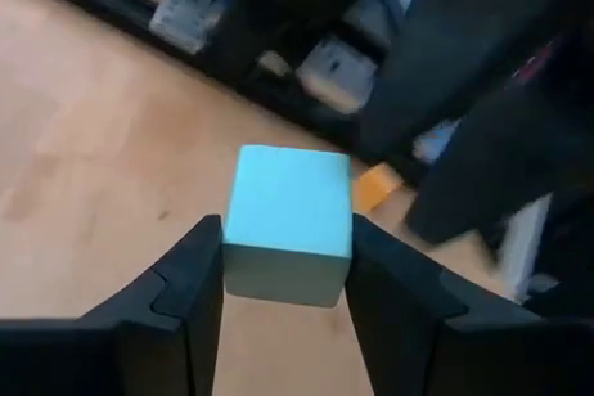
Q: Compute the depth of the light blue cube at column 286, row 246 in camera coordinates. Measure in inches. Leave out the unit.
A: 3.6
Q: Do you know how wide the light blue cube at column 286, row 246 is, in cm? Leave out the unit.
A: 2.8
